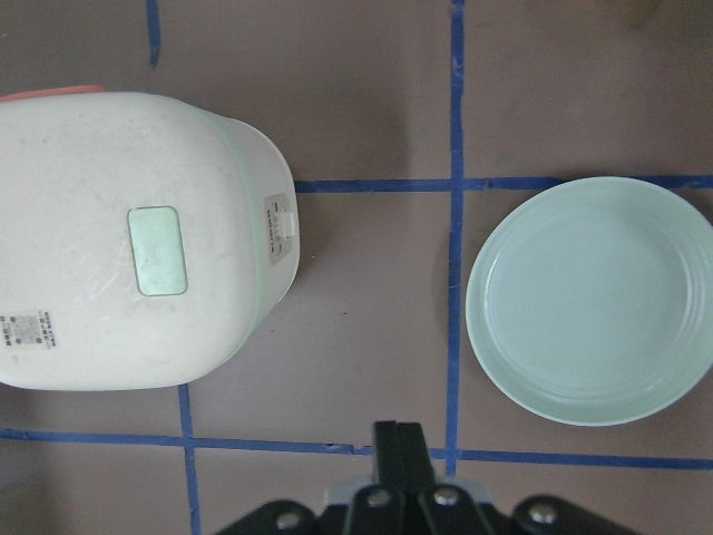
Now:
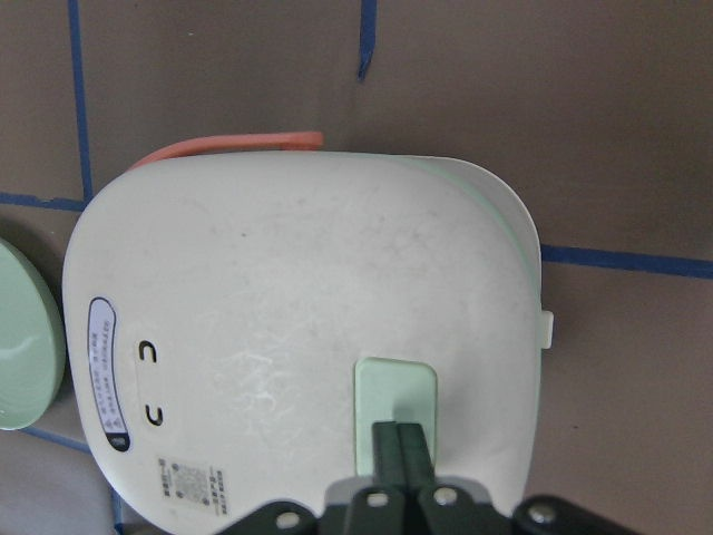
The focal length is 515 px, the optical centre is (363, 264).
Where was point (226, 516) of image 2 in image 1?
[55, 347]
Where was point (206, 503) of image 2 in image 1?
[39, 341]
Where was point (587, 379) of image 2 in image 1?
[346, 275]
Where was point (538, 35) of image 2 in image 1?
[276, 31]
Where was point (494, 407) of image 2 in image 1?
[215, 229]
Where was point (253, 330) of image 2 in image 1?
[58, 203]
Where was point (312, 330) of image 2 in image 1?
[97, 196]
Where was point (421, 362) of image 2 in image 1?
[166, 205]
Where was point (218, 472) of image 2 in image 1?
[46, 313]
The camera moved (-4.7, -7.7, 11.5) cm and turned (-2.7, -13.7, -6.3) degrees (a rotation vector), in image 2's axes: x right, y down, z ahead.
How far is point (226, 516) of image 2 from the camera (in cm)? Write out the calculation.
Match in image 1: (55, 347)
Lens distortion: small
Without the rotation = (55, 347) rotated by (2.7, 13.7, 6.3) degrees = (200, 291)
Disparity in y = 291 - 516 = -225 px
Pixels from centre = 291 - 264 = 27 px
Depth = (focal length * move down - pixels from centre * move ahead) / disparity = (515 * (-7.7) - 27 * 11.5) / (-225) = (-3965.5 - 310.5) / (-225) = -4276 / (-225) = 19.0 cm
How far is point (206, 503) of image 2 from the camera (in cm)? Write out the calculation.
Match in image 1: (39, 341)
Lens distortion: small
Without the rotation = (39, 341) rotated by (2.7, 13.7, 6.3) degrees = (187, 284)
Disparity in y = 284 - 503 = -219 px
Pixels from centre = 284 - 264 = 20 px
Depth = (focal length * move down - pixels from centre * move ahead) / disparity = (515 * (-7.7) - 20 * 11.5) / (-219) = (-3965.5 - 230) / (-219) = -4195.5 / (-219) = 19.2 cm
